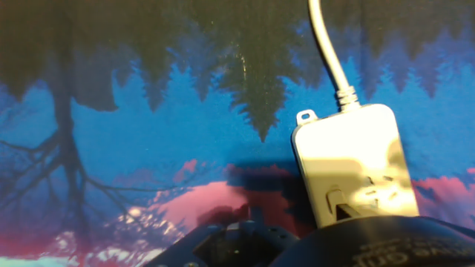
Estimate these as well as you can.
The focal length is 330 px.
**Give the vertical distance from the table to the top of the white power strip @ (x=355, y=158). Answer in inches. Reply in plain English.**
It reaches 1.2 inches.

